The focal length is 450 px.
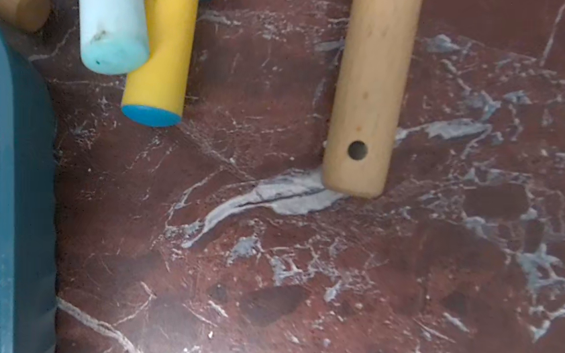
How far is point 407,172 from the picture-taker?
0.21m

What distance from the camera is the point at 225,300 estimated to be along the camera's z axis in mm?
208

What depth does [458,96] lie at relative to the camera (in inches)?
8.57

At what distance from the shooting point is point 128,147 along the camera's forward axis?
0.21 meters

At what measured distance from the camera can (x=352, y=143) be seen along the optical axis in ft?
0.64

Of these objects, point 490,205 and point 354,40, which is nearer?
point 354,40

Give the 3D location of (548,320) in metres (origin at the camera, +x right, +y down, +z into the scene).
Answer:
(0.094, 0.052, 0.217)

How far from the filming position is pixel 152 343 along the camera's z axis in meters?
0.20

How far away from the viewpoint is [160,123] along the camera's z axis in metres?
0.18

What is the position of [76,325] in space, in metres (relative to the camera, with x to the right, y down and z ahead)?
(-0.098, 0.069, 0.202)

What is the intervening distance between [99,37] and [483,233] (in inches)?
6.56

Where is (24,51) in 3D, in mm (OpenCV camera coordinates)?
(-129, -61, 204)

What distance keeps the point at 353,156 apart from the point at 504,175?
0.06 m

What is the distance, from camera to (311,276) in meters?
0.21

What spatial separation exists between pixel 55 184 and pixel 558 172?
209mm

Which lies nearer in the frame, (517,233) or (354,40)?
(354,40)

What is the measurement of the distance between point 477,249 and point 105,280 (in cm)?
15.6

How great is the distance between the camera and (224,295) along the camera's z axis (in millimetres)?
208

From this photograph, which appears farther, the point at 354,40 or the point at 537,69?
the point at 537,69

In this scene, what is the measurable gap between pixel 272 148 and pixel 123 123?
0.230 ft

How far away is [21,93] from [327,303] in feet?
0.49
